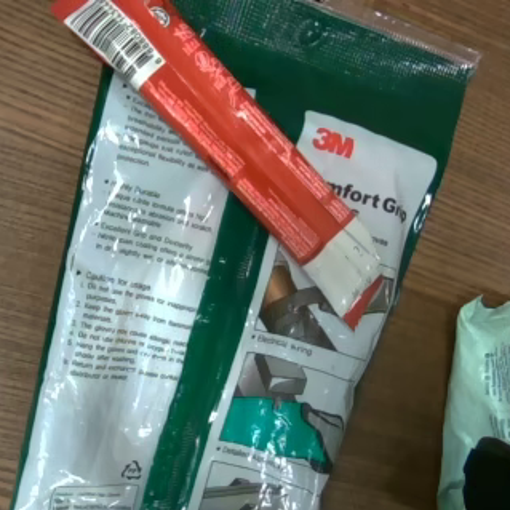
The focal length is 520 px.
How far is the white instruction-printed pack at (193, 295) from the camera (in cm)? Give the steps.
Real size ≈ 12.4 cm
Opposite edges: (63, 267), (378, 337)
Size in pixels = √((378 - 63)² + (337 - 267)²) = 323 px
Depth = focal length · real size / size in pixels = 520 · 12.4 / 323 = 20.0 cm
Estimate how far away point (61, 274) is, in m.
0.184
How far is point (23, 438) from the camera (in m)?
0.203
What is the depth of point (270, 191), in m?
0.180
